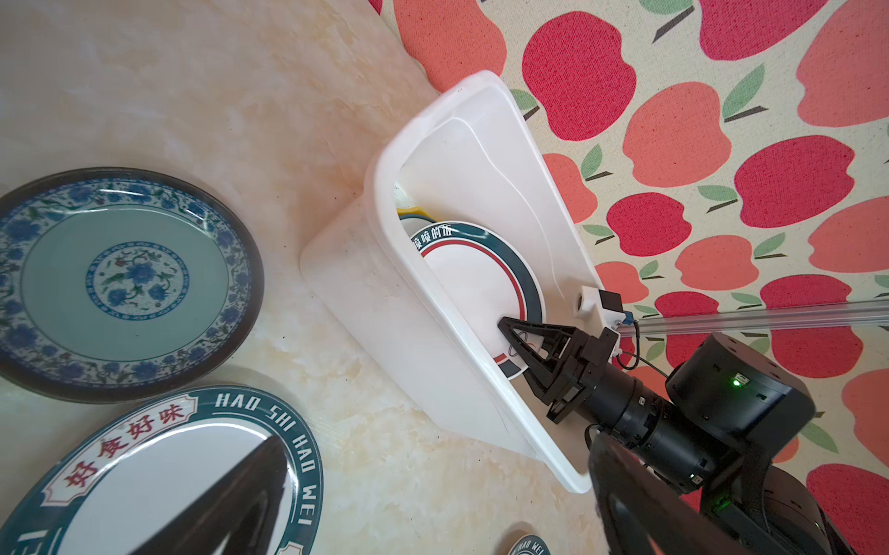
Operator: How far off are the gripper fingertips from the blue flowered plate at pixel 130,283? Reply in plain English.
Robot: Distance from the claw tips to the blue flowered plate at pixel 130,283 is estimated at 258 mm.
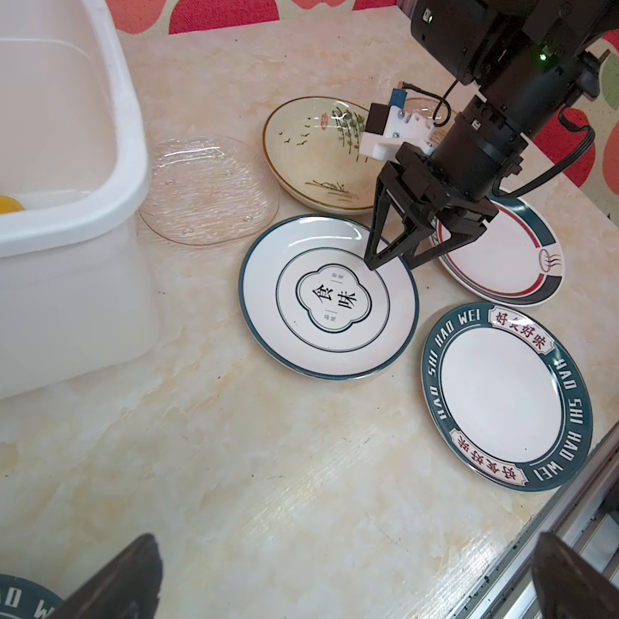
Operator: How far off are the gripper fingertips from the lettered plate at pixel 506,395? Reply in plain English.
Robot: Distance from the claw tips to the lettered plate at pixel 506,395 is estimated at 333 mm.
